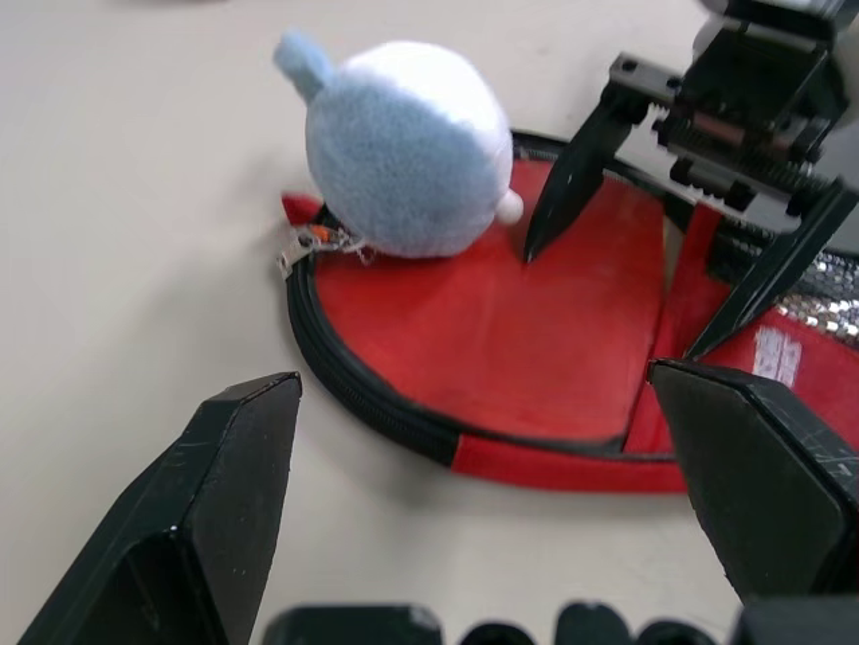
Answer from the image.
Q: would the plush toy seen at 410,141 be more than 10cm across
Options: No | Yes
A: No
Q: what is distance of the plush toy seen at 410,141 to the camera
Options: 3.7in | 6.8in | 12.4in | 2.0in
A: 6.8in
